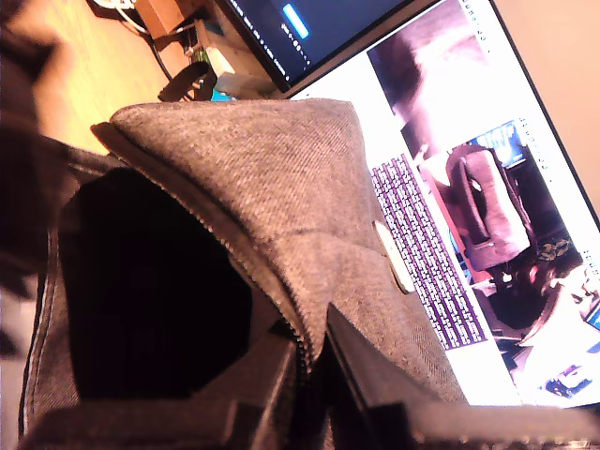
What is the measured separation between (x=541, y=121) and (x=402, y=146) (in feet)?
0.554

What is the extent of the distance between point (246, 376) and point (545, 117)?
552 mm

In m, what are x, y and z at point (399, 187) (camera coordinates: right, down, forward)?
(0.132, -0.055, 0.596)

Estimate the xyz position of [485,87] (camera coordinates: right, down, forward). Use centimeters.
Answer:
(22.7, -17.7, 54.1)

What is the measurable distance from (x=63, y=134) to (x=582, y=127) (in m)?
0.631

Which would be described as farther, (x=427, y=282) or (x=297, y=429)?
(x=427, y=282)

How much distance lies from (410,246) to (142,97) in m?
0.429

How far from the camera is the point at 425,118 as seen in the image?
1.887 feet

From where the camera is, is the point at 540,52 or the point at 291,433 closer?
the point at 291,433

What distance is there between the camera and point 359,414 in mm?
80

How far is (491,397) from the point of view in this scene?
56.8cm

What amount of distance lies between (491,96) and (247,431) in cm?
57.0

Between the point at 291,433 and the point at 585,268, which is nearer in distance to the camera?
the point at 291,433

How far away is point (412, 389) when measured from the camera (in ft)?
0.269

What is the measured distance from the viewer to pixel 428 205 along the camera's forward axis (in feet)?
1.913

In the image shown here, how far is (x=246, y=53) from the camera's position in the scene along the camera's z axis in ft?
2.432

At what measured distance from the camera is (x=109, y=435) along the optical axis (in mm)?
52

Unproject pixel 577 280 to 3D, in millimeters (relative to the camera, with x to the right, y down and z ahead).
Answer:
(328, 65, 515)

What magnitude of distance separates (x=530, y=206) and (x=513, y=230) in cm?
3.5

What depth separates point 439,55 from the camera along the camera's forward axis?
1.835ft

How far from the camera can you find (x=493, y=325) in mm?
560
